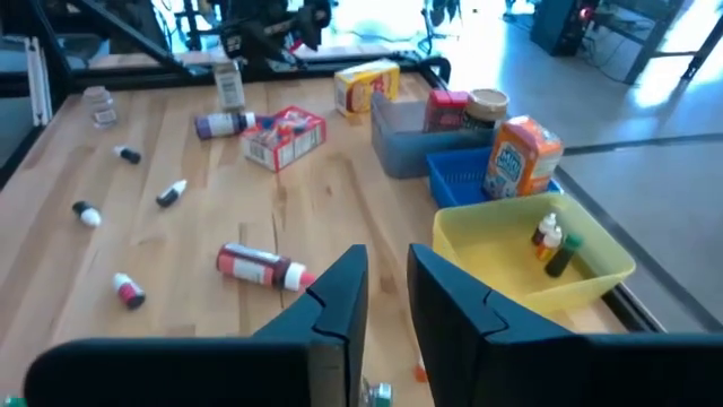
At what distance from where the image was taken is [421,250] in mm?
100

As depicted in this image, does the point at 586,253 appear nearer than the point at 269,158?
Yes

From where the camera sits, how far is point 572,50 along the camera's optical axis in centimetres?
326.9

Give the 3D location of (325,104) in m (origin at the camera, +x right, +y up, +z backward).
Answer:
(-0.063, 0.187, -0.713)

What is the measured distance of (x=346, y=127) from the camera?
66.0 cm

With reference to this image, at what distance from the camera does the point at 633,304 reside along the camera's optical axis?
1.302 feet

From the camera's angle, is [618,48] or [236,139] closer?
[236,139]

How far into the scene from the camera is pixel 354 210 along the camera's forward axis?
1.659 feet

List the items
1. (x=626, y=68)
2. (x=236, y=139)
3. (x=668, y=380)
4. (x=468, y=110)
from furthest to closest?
(x=626, y=68), (x=236, y=139), (x=468, y=110), (x=668, y=380)

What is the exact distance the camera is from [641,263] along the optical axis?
5.031ft

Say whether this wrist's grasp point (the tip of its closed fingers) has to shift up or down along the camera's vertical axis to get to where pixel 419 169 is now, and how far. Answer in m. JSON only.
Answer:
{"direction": "up", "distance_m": 0.066}

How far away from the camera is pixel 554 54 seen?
3278 millimetres

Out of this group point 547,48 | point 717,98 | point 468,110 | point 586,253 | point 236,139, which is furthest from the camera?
point 547,48

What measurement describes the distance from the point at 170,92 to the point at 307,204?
0.423m

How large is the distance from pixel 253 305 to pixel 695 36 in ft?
14.057

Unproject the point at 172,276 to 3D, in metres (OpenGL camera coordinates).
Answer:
(-0.211, -0.085, -0.414)

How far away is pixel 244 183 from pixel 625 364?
537mm

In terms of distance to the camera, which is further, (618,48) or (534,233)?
(618,48)

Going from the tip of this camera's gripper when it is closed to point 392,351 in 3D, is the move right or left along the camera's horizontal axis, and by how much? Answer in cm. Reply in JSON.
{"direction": "right", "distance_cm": 2.3}

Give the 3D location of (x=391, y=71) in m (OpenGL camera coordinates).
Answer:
(0.062, 0.242, -0.686)

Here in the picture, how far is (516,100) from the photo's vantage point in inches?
102.96

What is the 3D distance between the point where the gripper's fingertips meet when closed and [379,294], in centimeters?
31.1

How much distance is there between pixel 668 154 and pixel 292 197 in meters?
2.566

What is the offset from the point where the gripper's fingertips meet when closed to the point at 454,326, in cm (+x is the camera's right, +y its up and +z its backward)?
(0.8, -0.5, 4.0)

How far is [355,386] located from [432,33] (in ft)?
11.493

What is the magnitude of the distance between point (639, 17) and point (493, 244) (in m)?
3.433

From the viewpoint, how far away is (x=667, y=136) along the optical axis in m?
2.323
